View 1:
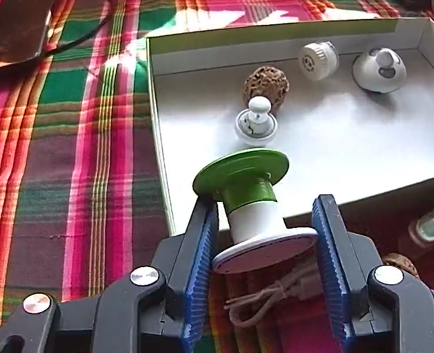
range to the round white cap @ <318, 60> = 0.24 meters.
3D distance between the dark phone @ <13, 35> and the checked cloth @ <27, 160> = 0.14 meters.
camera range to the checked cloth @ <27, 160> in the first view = 0.22 meters.
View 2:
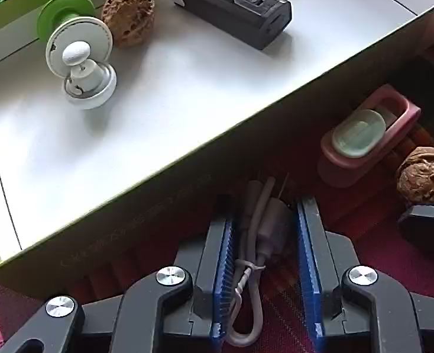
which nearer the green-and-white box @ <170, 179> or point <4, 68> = The green-and-white box @ <170, 179>.
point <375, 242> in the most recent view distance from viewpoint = 0.12 meters.
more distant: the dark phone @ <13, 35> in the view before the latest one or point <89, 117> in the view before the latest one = The dark phone @ <13, 35> in the view before the latest one.
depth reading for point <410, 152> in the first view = 0.22 meters.
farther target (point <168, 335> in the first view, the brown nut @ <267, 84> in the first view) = The brown nut @ <267, 84> in the first view.
